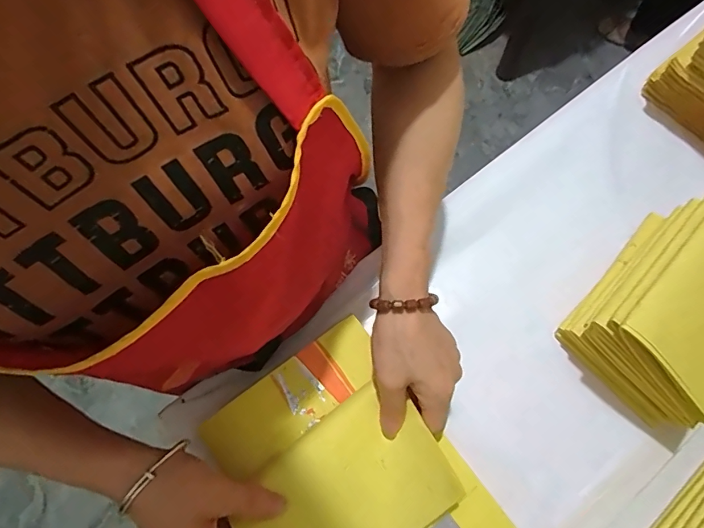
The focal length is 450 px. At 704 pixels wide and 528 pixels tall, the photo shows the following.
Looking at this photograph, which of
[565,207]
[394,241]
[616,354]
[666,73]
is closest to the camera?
[394,241]

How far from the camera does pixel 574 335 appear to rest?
0.409 metres

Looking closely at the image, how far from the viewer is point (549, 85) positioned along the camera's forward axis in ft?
5.324

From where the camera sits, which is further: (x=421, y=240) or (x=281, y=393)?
(x=281, y=393)

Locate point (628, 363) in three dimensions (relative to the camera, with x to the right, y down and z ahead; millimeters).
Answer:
(234, 84, 364)

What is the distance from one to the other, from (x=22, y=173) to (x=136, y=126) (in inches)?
1.57

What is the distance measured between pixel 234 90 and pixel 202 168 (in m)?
0.036

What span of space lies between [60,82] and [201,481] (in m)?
0.264

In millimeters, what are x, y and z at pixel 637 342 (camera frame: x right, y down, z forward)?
(219, 60, 331)

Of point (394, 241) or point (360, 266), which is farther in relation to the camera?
point (360, 266)

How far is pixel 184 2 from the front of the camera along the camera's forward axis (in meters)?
0.154

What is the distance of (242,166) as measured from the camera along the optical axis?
0.670ft

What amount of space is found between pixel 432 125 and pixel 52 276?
25.6cm

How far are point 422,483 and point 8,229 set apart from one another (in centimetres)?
29.4

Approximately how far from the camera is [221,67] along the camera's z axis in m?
0.175

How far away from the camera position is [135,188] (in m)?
0.188

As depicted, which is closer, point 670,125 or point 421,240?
point 421,240

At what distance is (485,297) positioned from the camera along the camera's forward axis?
81.3cm

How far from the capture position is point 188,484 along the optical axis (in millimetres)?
312

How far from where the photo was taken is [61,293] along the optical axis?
0.197 m

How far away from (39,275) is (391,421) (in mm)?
251

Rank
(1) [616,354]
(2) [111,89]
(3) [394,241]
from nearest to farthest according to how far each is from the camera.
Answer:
1. (2) [111,89]
2. (3) [394,241]
3. (1) [616,354]

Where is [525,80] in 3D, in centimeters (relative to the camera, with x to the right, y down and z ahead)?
(66.3, -69.8, 166.9)
